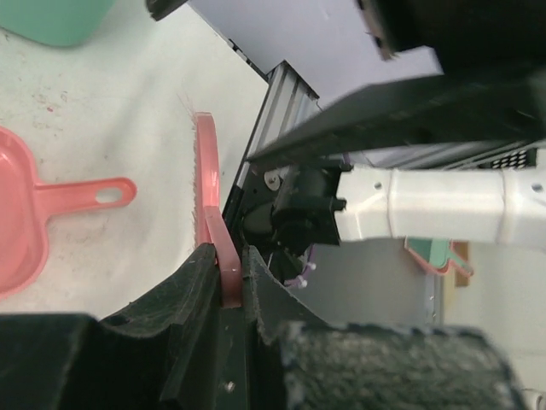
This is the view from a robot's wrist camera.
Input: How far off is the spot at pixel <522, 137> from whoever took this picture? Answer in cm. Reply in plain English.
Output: The camera is separated from the spot at pixel <522, 137> by 12.6 cm.
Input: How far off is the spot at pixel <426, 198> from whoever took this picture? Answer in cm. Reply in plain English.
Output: The camera is separated from the spot at pixel <426, 198> by 32.9 cm.
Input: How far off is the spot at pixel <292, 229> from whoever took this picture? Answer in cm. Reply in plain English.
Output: The camera is separated from the spot at pixel <292, 229> by 37.6 cm.
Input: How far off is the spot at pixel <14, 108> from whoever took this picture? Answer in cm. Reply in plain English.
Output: The camera is separated from the spot at pixel <14, 108> by 31.4 cm.
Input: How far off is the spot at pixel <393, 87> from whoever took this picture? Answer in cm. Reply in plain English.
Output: The camera is separated from the spot at pixel <393, 87> by 16.5 cm.
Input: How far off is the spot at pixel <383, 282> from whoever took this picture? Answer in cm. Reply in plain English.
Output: The camera is separated from the spot at pixel <383, 282> by 67.7 cm.
